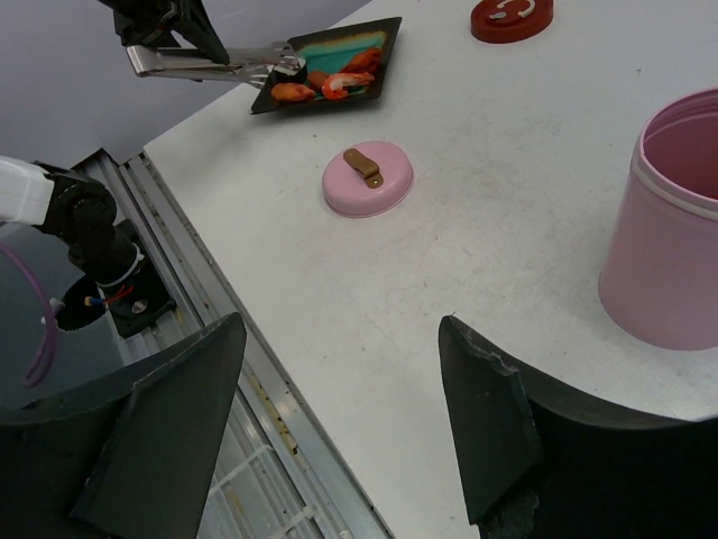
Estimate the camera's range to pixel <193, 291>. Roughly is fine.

0.52 m

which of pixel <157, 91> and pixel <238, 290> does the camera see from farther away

pixel <157, 91>

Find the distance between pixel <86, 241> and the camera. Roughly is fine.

0.47 m

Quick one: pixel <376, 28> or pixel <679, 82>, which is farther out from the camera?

pixel <376, 28>

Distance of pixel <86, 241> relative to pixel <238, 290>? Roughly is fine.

0.17 m

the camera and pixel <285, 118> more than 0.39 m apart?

yes

